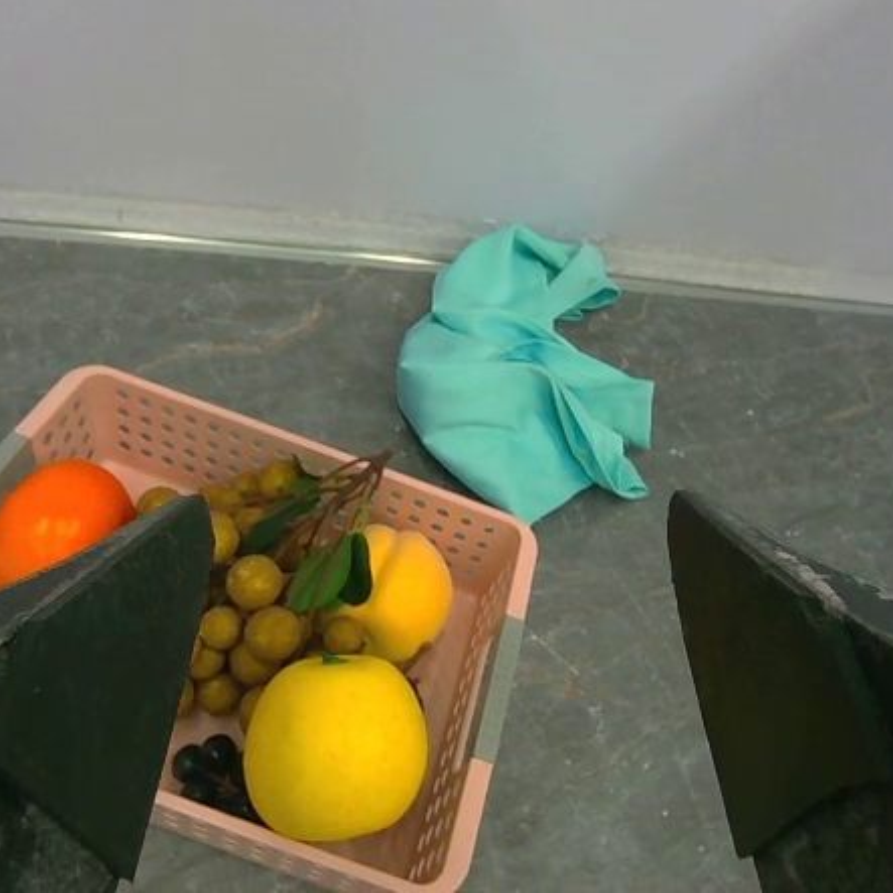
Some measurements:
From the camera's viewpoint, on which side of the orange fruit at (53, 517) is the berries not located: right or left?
left

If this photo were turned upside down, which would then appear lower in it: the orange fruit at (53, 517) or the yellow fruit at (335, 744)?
the orange fruit

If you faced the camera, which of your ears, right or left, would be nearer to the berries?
right

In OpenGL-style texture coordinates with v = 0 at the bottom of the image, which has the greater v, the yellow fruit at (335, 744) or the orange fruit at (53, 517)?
the orange fruit

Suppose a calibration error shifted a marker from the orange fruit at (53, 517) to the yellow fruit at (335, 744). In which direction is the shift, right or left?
right

